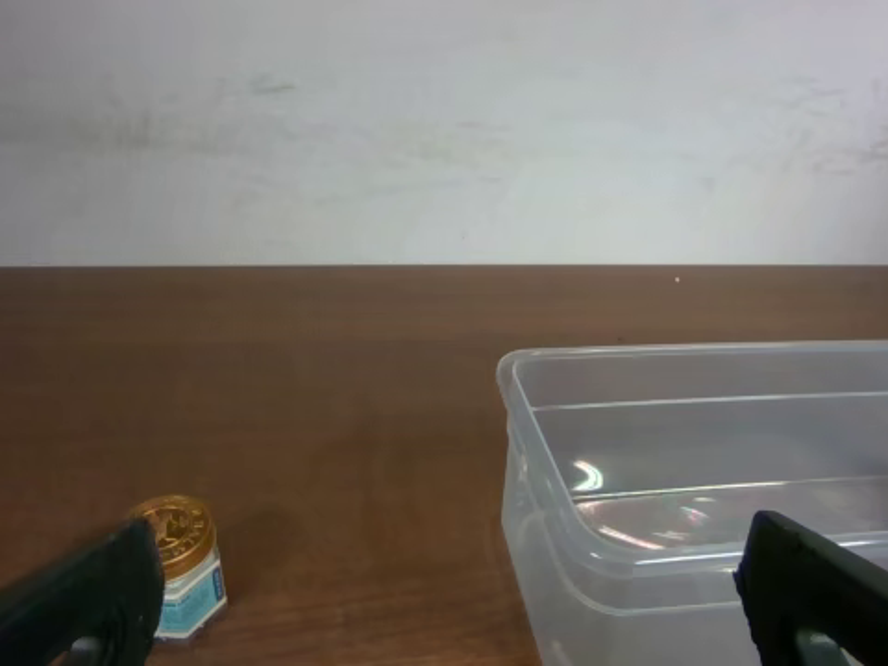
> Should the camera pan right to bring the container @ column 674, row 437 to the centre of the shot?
Yes.
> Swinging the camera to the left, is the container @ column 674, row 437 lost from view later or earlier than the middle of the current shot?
Earlier.
